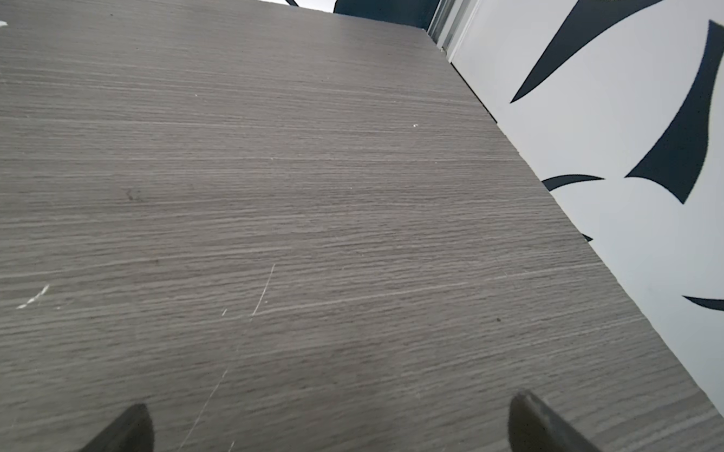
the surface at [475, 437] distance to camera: 6.5 inches
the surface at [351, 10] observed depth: 17.0 inches
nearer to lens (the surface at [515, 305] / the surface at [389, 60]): The surface at [515, 305]
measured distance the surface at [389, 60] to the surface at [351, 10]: 4.5 inches
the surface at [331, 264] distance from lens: 7.7 inches
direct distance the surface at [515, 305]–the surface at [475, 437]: 3.2 inches
